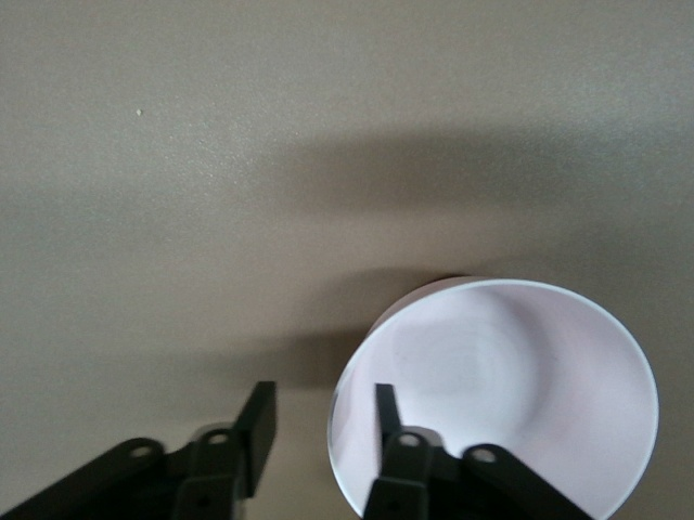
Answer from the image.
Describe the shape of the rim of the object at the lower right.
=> The rim is round, appearing as a slightly tilted oval from this angle.
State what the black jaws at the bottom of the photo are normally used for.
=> They are normally used for gripping and picking up objects.
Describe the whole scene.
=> A pale pinkish-white, open container sits on a plain greyish-beige surface, and its inside looks empty. Two black gripper jaws reach in from the bottom edge, one of them overlapping the container. Soft shadows fall across the surface.
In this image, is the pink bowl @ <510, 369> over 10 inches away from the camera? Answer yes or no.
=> no
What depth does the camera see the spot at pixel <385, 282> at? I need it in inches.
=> 7.3 inches or so.
